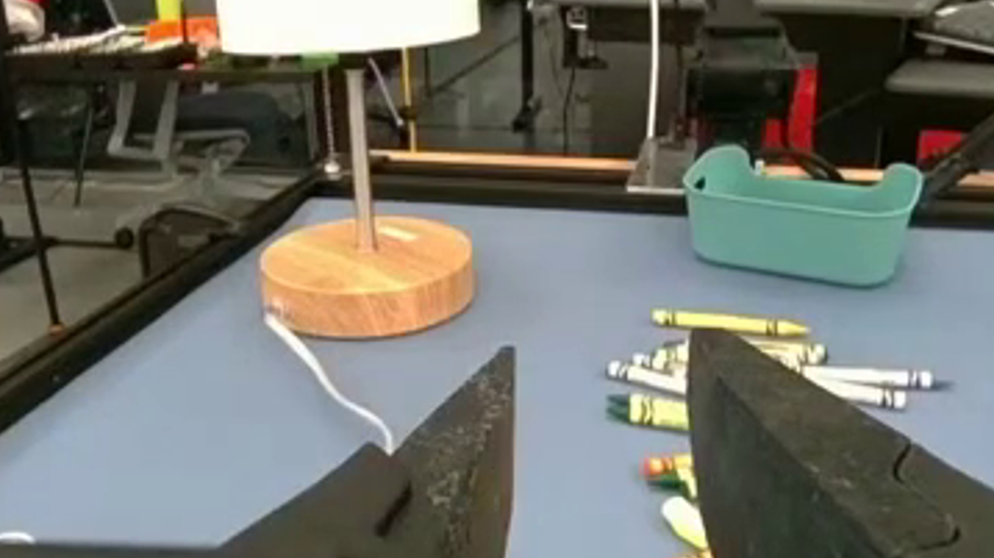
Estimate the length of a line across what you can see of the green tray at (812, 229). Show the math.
Physical span ≈ 14.0 cm
Edges: (690, 204), (905, 228)
Span in the image = √((905 - 690)² + (228 - 204)²) = 216 px
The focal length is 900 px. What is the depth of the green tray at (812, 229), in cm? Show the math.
Depth = focal length · physical span / span in the image = 900 · 14.0 / 216 = 58.3 cm
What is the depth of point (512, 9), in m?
3.341
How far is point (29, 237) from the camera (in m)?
2.958
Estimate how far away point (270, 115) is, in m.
3.210
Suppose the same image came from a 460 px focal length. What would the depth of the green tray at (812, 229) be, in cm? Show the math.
Depth = focal length · physical span / span in the image = 460 · 14.0 / 216 = 29.8 cm
